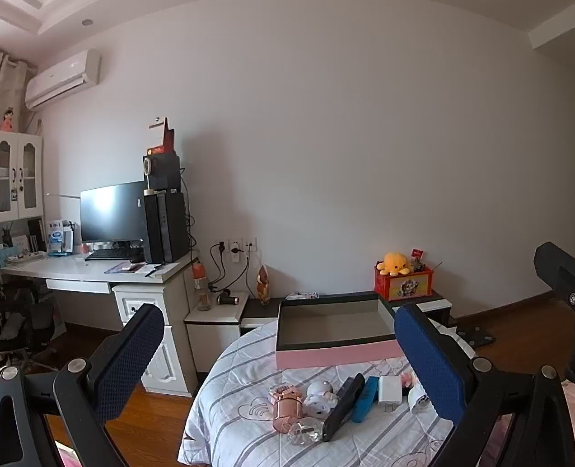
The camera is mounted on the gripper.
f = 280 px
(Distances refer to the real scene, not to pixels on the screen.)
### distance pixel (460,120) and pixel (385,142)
A string stretched from pixel (460,120) to pixel (385,142) would measure 0.65 m.

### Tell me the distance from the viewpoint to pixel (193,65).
Pixel (193,65) appears at a camera distance of 1.53 m.

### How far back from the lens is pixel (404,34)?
From the viewpoint of this photo, pixel (404,34) is 1.48 m away.

